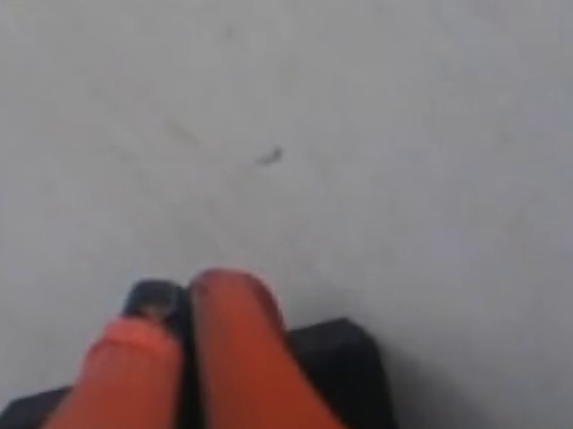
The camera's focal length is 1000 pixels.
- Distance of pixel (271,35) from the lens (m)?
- 0.150 meters.
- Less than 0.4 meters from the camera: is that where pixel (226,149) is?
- Yes.
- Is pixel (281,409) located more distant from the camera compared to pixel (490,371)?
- No.
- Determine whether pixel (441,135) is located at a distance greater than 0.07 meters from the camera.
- Yes.
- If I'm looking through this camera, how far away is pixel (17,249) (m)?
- 0.146 meters.
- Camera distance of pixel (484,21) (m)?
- 0.154 meters.
